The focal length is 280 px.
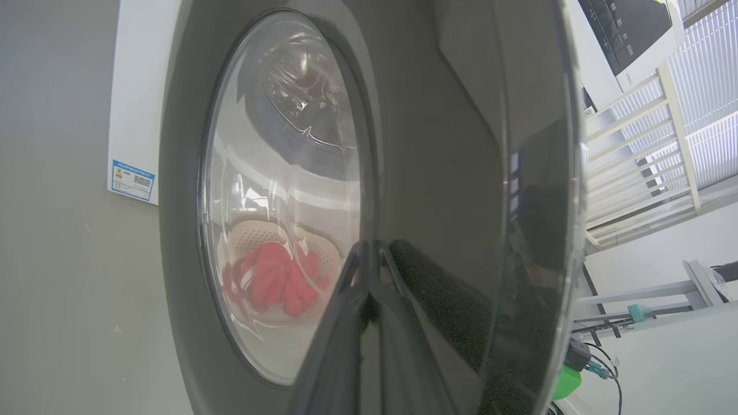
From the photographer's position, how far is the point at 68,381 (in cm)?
44.5

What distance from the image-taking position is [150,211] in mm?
507

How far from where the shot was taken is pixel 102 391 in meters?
0.469

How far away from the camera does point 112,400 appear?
1.546ft
